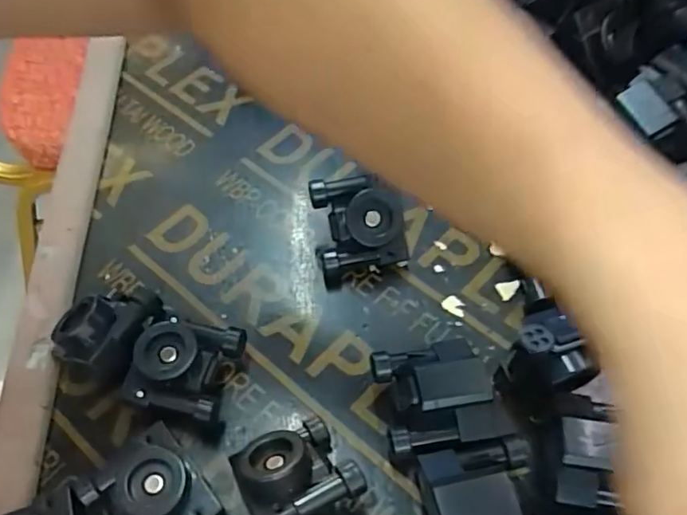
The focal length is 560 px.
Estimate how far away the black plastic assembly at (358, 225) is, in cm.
33.0
